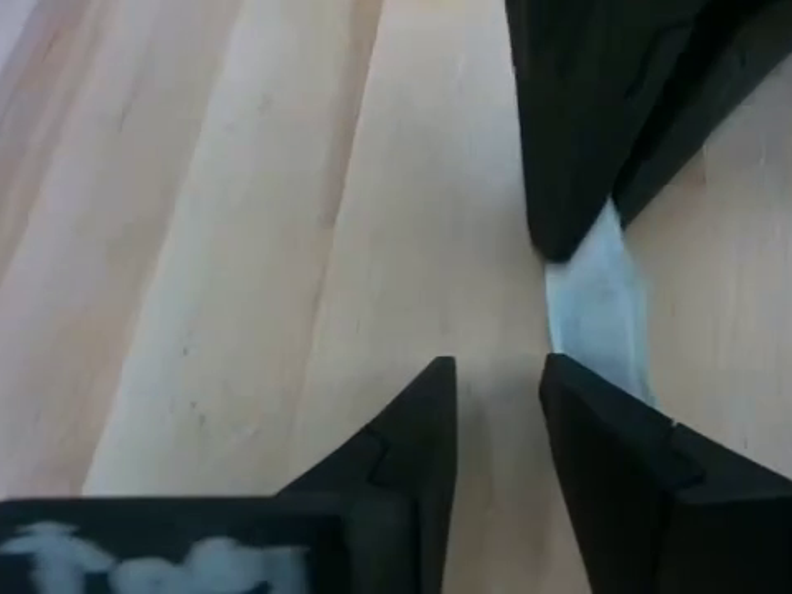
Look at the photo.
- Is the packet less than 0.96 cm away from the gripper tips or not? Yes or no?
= no
